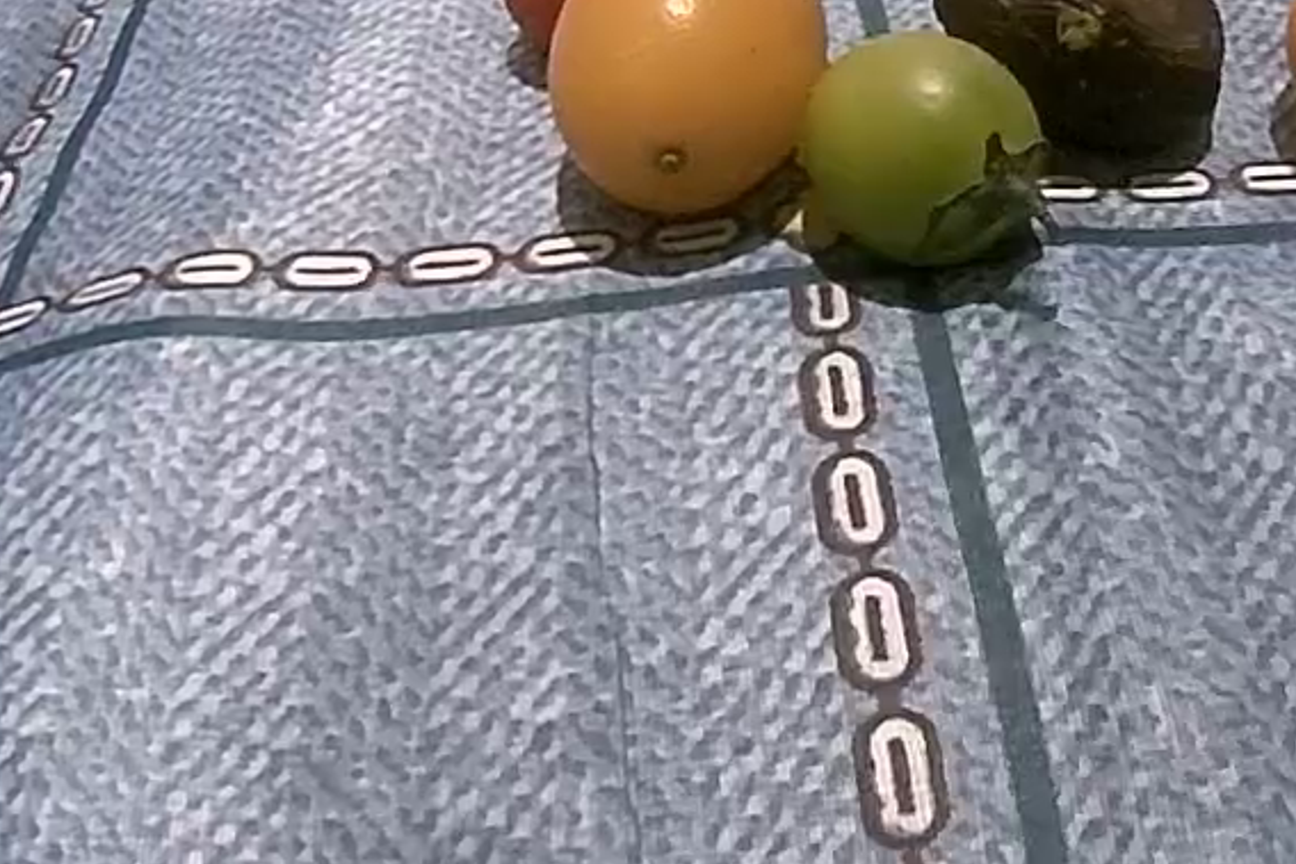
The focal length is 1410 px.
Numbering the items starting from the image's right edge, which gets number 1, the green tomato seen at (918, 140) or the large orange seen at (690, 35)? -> The green tomato
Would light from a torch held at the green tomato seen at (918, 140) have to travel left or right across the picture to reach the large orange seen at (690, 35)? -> Left
